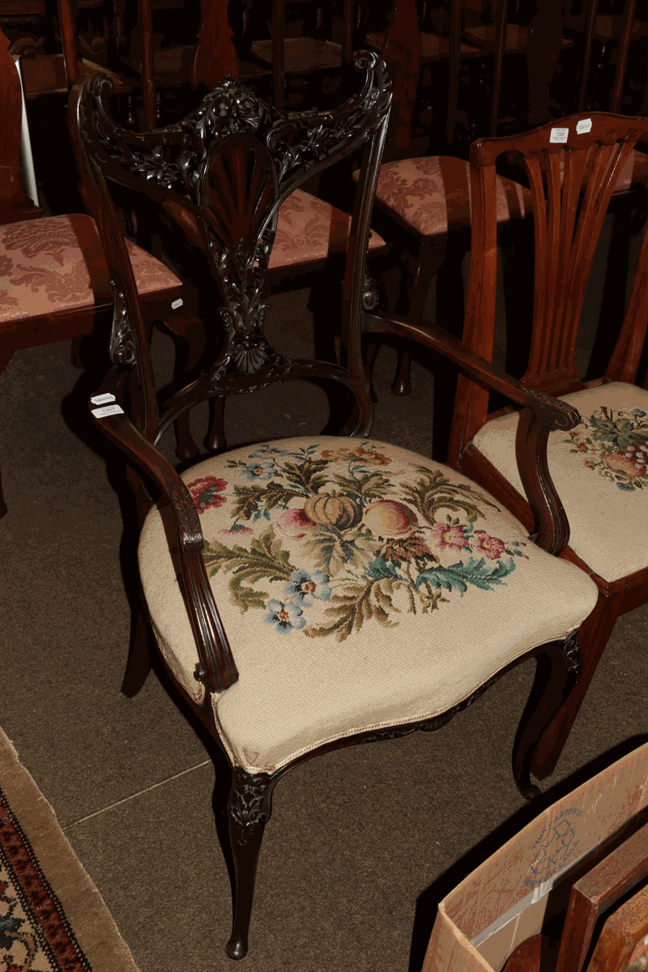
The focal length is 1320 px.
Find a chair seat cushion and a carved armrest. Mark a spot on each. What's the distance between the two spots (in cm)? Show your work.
Chair seat cushion: pixel (354, 592), depth ≈ 163.7 cm
Carved armrest: pixel (189, 543), depth ≈ 152.6 cm
Gap across the image ≈ 20.5 cm
Depth gap = 163.7 - 152.6 = 11.1 cm
Total distance = sqrt(gap across the image^2 + depth gap^2) = sqrt(20.5^2 + 11.1^2) = 23.3 cm
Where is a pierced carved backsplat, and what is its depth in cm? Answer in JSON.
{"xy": [233, 193], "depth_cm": 184.5}
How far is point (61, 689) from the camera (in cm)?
208.6
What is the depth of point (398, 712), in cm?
160.1
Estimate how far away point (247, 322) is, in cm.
182.0
